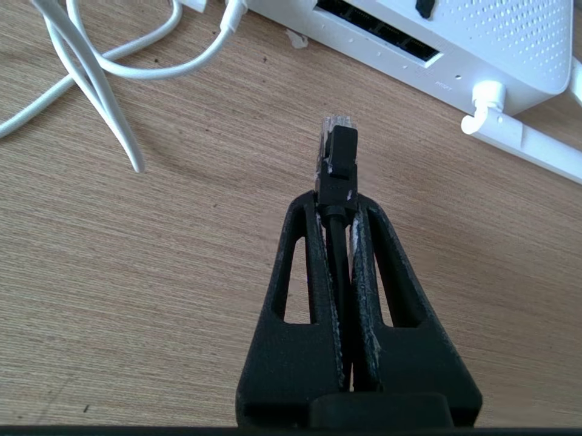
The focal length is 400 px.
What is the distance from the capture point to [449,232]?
0.18 metres

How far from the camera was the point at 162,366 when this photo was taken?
0.12 metres

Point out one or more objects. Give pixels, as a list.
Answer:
- ethernet cable (337, 158)

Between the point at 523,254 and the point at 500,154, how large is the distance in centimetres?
5.1

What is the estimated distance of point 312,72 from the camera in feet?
0.54

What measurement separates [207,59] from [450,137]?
0.395 ft

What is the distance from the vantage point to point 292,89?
15.9cm

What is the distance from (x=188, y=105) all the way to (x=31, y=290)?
0.255 ft

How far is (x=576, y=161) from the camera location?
0.18 m

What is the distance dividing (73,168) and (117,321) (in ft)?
0.16

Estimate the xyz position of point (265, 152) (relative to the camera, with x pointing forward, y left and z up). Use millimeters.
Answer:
(150, 10, 25)

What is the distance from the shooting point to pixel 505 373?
0.561 ft

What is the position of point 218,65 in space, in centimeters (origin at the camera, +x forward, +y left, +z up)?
(14.9, 2.7, 5.7)

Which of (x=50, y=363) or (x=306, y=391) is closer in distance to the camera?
(x=306, y=391)

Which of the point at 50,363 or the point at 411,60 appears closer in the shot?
the point at 50,363

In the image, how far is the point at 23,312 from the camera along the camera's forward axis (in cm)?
11.3

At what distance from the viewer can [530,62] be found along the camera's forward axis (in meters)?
0.16

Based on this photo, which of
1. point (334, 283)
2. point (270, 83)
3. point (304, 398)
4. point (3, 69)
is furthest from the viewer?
point (270, 83)
